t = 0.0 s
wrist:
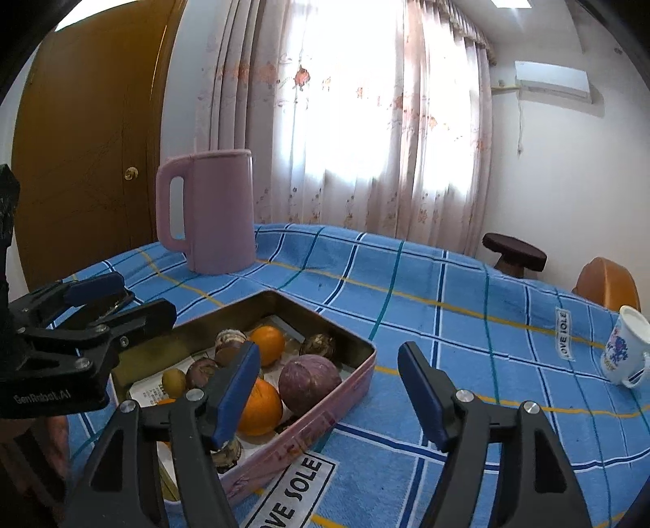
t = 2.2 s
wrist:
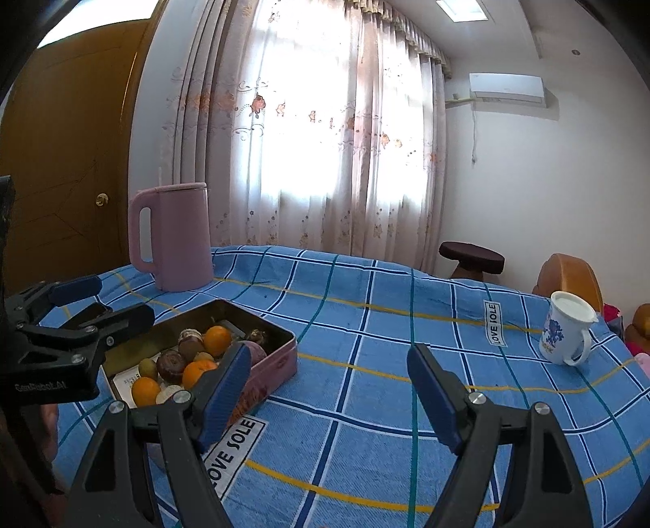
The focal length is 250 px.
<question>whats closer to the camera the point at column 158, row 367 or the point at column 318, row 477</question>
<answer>The point at column 318, row 477.</answer>
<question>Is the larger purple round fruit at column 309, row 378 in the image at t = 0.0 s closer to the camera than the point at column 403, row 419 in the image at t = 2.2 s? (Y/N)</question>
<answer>Y.</answer>
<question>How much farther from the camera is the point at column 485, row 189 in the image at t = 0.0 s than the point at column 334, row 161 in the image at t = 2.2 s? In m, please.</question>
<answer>0.51 m.</answer>
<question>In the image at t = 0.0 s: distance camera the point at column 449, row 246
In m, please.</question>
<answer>1.94 m.</answer>
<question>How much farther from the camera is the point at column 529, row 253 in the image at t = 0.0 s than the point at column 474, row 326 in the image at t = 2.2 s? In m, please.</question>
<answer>1.08 m.</answer>
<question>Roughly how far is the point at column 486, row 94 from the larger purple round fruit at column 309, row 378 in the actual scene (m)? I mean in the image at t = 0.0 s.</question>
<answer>2.68 m.</answer>
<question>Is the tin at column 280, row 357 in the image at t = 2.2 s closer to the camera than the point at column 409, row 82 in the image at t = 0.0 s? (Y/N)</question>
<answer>Y.</answer>
